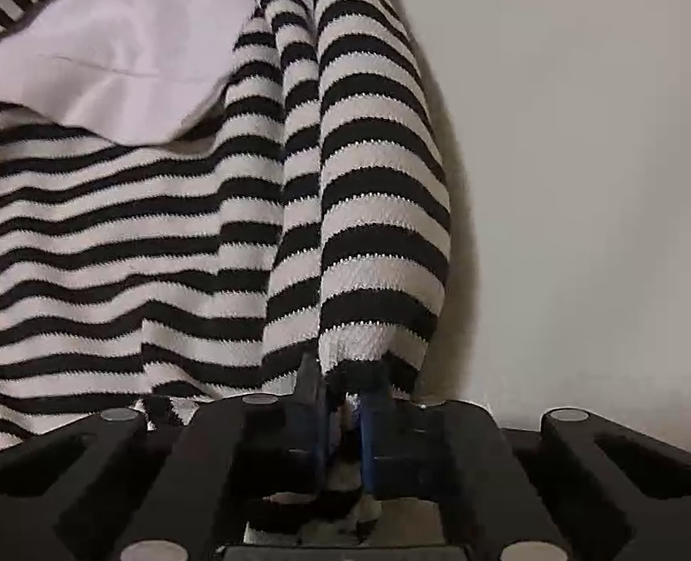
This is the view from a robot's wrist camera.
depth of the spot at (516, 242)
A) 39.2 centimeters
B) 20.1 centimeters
B
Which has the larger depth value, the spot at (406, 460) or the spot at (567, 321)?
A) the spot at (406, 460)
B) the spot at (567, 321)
B
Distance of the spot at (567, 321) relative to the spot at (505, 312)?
2.0 centimeters
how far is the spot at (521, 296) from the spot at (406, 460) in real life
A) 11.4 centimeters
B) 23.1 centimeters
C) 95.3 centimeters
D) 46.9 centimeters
A
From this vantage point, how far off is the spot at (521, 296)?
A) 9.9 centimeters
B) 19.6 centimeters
B
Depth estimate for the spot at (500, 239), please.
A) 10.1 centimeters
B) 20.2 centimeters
B
